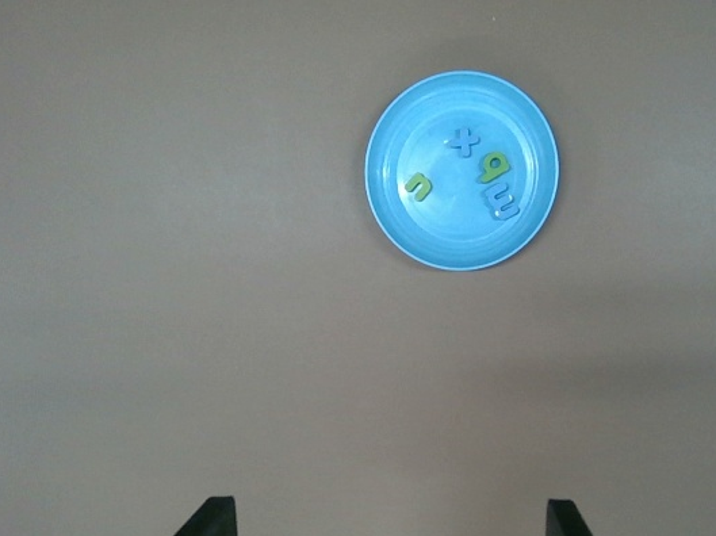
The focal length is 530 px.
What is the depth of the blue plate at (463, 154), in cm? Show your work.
Actual size: about 19.9 cm
Opposite edges: (462, 72), (462, 270)
Apparent size = 270 - 72 = 198 px
Depth = focal length * actual size / apparent size = 530 * 19.9 / 198 = 53.3 cm
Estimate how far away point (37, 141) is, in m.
0.58
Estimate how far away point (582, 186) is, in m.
0.56
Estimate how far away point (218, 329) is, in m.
0.61
